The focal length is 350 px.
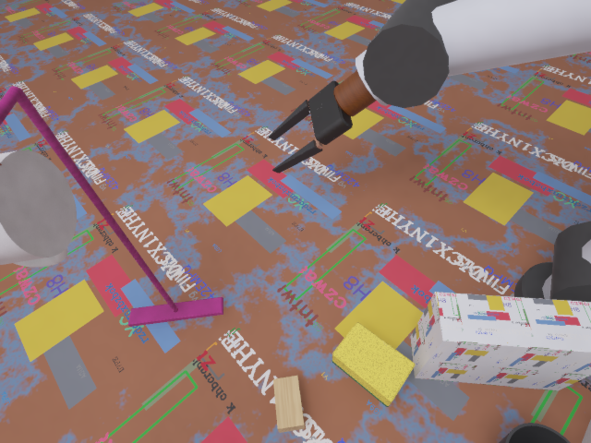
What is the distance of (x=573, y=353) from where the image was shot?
399 mm

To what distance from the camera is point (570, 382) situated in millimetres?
473

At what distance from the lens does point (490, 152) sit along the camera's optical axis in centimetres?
83.3

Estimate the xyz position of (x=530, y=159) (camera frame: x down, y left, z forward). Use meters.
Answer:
(-0.145, -0.545, 0.812)

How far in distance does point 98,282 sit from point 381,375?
0.53m

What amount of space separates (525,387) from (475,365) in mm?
122

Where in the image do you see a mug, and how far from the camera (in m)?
[34,210], 0.285 m

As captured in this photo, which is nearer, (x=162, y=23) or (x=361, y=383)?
(x=361, y=383)

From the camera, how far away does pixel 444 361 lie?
459 mm

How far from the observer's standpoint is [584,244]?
19.43 inches

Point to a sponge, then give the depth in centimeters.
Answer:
(372, 364), 50.6 centimeters

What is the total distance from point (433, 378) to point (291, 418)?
0.22m

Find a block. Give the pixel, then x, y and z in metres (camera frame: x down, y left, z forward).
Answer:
(288, 404), at (0.254, 0.010, 0.485)

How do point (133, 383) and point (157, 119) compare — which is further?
point (157, 119)

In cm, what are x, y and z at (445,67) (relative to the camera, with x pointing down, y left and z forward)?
(-18.4, -18.0, 41.9)

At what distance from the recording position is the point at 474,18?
0.38 m

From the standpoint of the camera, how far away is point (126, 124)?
3.221 feet

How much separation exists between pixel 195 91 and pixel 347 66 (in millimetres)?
486

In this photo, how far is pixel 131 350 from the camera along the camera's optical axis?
0.58 metres

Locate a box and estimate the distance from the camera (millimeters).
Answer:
(503,341), 403 millimeters

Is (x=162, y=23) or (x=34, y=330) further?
(x=162, y=23)
